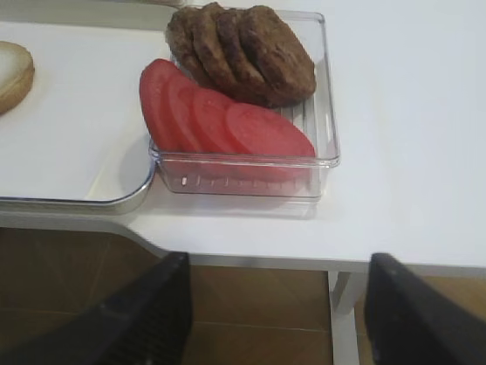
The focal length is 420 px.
1. Across and up/down, how far is the bun located at (16,60) from where the TCP is pointing? Give it in inches.
left 9.1 inches / up 1.6 inches
2. How much further along its pointing direction must the tool tip go to reach the level of the bun located at (16,60)? Give it in inches.
approx. 11.5 inches
